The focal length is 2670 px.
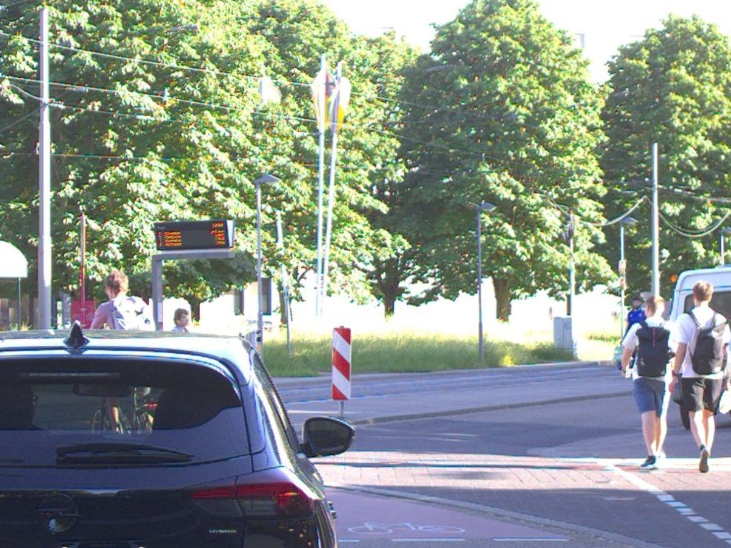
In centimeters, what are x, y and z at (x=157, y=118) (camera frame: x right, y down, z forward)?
(-515, -384, 6607)

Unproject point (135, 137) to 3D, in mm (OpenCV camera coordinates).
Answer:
(-5741, -3379, 66727)

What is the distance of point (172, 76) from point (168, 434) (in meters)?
58.4

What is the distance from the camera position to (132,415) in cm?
813

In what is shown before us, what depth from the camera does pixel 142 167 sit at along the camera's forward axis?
67.8 metres

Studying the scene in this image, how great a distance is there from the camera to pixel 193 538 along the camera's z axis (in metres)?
7.81

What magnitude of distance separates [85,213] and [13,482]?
2348 inches

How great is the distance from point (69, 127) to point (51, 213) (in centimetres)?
1043

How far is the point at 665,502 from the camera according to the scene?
21.5 meters

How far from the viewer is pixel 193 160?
245 feet

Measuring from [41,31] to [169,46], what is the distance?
3.22 meters

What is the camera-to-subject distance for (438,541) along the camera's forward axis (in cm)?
1772

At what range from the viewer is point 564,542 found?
58.6 ft

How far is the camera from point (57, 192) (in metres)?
67.2

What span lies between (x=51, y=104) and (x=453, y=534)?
4877 cm

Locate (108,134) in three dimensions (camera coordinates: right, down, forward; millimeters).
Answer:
(-6512, -3518, 67797)

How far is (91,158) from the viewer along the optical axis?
6742 centimetres
